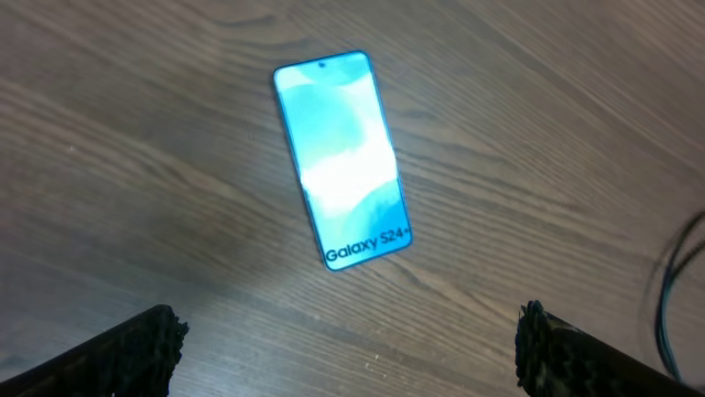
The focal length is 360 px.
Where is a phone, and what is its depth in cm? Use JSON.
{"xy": [343, 160], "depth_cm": 27.1}
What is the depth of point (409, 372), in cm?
31.4
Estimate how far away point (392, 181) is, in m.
0.283
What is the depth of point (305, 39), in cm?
26.5
